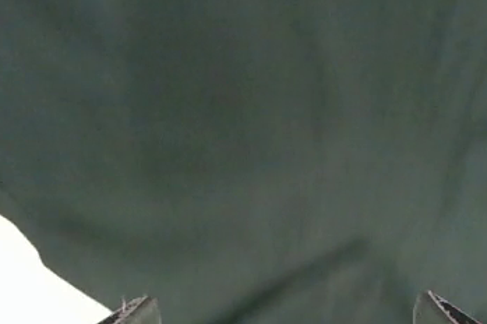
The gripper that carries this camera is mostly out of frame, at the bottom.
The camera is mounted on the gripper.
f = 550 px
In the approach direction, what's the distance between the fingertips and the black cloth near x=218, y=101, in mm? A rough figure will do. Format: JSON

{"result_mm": 103}

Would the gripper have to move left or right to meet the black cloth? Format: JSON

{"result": "left"}

